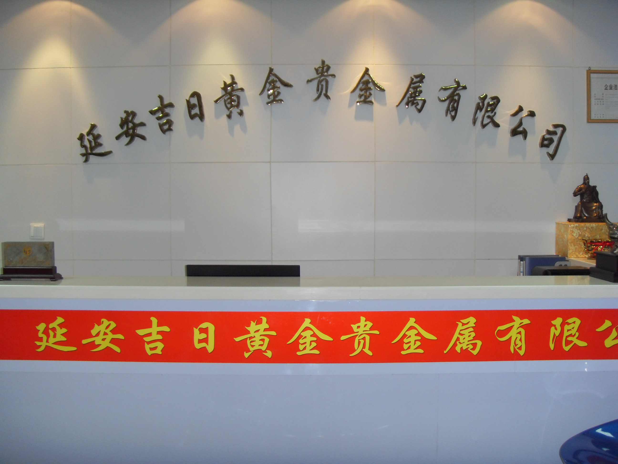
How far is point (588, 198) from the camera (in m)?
4.000
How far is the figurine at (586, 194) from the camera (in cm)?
407.0
